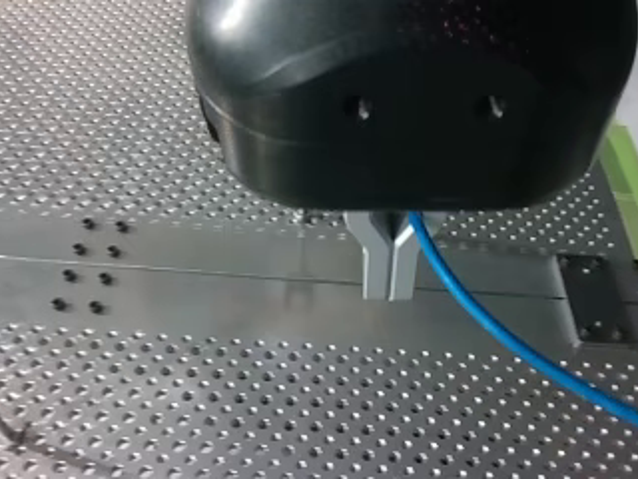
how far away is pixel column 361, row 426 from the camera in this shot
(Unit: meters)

0.465 meters

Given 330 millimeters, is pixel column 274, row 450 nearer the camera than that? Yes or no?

no

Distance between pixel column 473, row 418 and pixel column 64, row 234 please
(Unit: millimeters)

396 millimeters

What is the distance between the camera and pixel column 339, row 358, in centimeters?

50.4 centimeters

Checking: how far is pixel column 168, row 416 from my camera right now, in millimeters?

462 millimeters

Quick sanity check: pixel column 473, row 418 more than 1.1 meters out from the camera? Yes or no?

no

